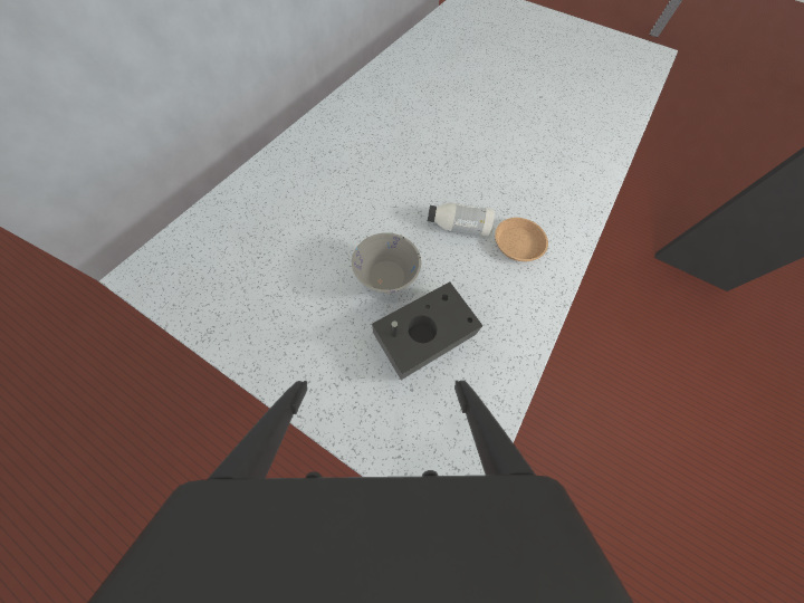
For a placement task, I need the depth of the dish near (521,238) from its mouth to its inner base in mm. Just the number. 15
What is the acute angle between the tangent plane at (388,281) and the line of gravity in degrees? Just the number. 90
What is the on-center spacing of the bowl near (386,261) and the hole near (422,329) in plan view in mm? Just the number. 124
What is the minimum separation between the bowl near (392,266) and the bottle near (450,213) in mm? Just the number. 83
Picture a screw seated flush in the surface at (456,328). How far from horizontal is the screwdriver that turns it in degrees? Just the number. 90
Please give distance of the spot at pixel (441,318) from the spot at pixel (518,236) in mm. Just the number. 255
